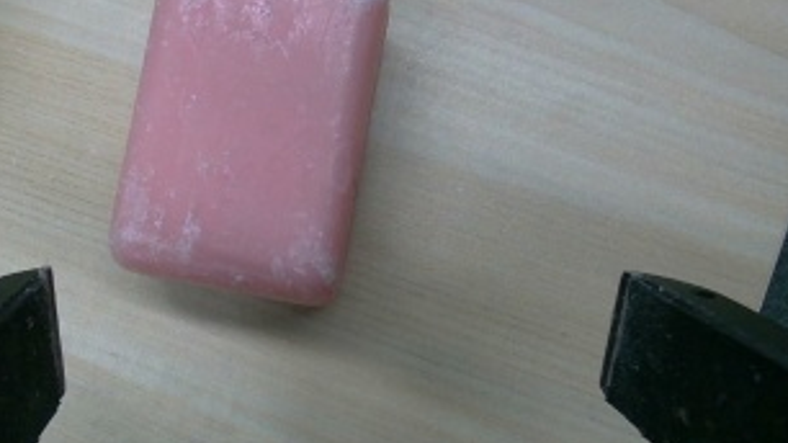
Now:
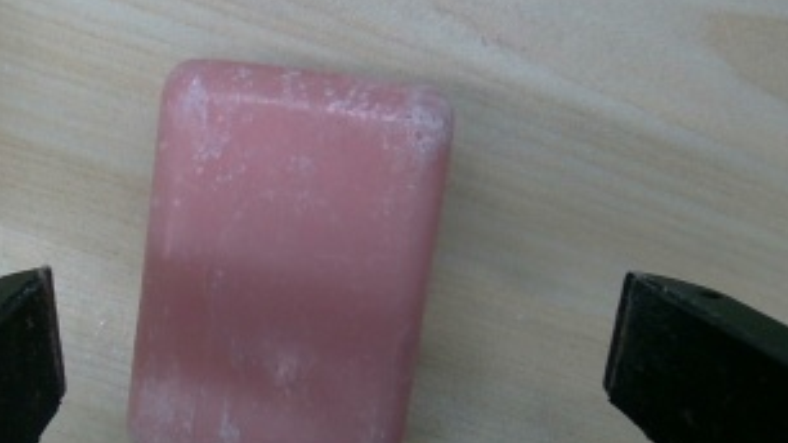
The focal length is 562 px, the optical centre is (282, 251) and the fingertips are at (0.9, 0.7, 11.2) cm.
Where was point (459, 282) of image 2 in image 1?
[403, 156]
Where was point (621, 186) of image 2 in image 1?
[547, 79]
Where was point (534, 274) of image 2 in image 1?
[471, 152]
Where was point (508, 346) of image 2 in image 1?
[450, 215]
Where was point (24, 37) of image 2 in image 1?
out of view
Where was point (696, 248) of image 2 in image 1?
[614, 132]
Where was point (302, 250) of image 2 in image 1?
[260, 79]
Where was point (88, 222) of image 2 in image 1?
[100, 106]
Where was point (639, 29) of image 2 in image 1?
out of view
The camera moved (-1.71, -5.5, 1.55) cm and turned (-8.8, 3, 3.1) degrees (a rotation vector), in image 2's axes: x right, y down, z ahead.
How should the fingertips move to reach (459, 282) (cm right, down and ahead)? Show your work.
Same point in image 1: (403, 156)
Lens distortion: small
Corrected for the turn = (403, 156) rotated by (8.8, -3, -3.1) degrees = (369, 60)
Shift in y = 60 - 282 = -222 px
Pixels from centre = 60 - 251 = -191 px
Depth = (focal length · move down - pixels from centre · move ahead) / shift = (562 · (-5.5) - (-191) · 1.55) / (-222) = (-3091 - (-296.05)) / (-222) = -2794.95 / (-222) = 12.6 cm
Right of the camera = (x - centre x) · depth / focal length = (459 - 282) · 12.6 / 562 = 4.0 cm
Down from the camera = (y - centre y) · depth / focal length = (282 - 251) · 12.6 / 562 = 0.7 cm
Offset = (right, down, depth) - fingertips = (4.0, 0.7, 12.6) - (0.9, 0.7, 11.2) = (3.1, 0.0, 1.4) cm
Between the fingers? maybe
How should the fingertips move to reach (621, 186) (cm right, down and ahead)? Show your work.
Same point in image 1: (547, 79)
Lens distortion: small
Corrected for the turn = (547, 79) rotated by (8.8, -3, -3.1) degrees = (515, -30)
Shift in y = -30 - 186 = -216 px
Pixels from centre = -30 - 251 = -281 px
Depth = (focal length · move down - pixels from centre · move ahead) / shift = (562 · (-5.5) - (-281) · 1.55) / (-216) = (-3091 - (-435.55)) / (-216) = -2655.45 / (-216) = 12.3 cm
Right of the camera = (x - centre x) · depth / focal length = (621 - 282) · 12.3 / 562 = 7.4 cm
Down from the camera = (y - centre y) · depth / focal length = (186 - 251) · 12.3 / 562 = -1.4 cm
Offset = (right, down, depth) - fingertips = (7.4, -1.4, 12.3) - (0.9, 0.7, 11.2) = (6.5, -2.1, 1.1) cm
Between the fingers? no
